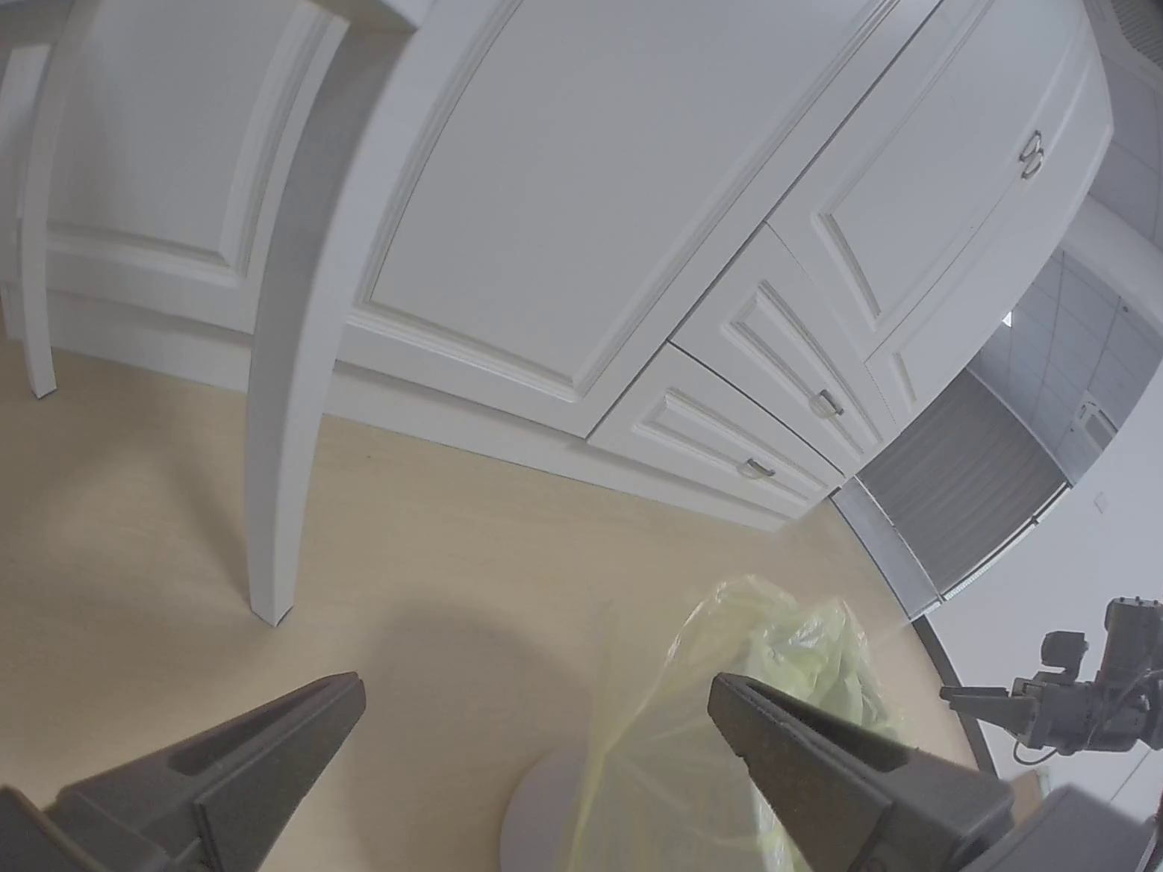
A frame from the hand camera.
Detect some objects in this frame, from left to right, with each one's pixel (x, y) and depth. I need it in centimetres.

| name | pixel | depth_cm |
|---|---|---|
| white cabinet | [678, 416] | 55.2 |
| white cabinet | [764, 326] | 44.6 |

